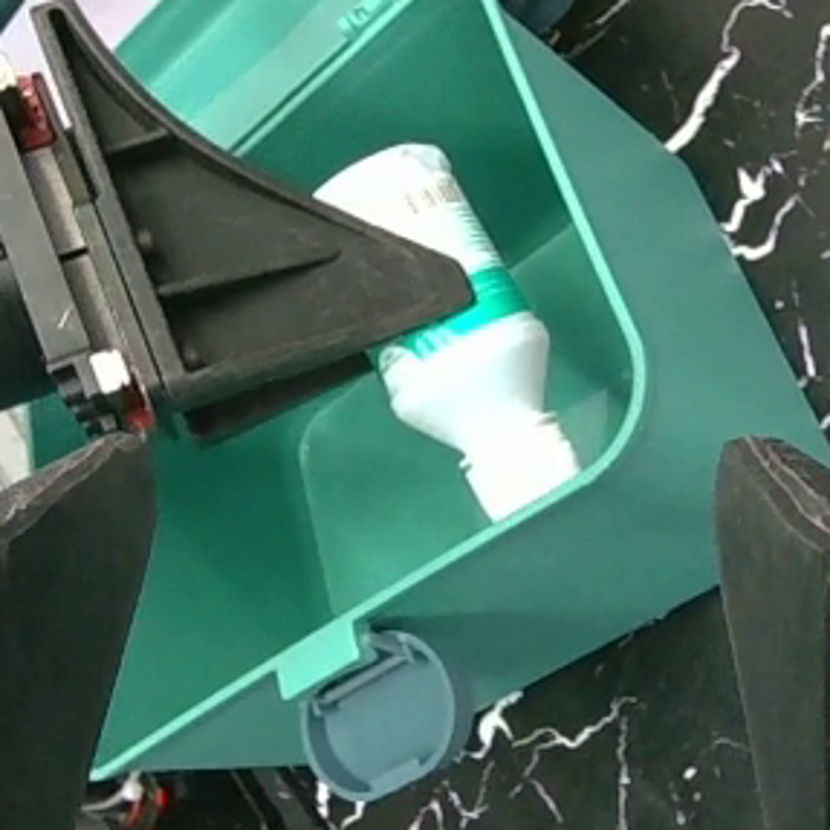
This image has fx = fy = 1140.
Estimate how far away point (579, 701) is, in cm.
36.5
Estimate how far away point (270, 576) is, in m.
0.419
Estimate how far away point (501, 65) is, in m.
0.340
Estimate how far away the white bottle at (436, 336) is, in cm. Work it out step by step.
Physical span ≈ 4.0 cm
Edge pixels: (380, 368), (516, 292)
Span in the image = sqrt((516 - 380)^2 + (368 - 292)^2) = 156 px
Distance = focal length * physical span / span in the image = 1140 * 4.0 / 156 = 29.2 cm
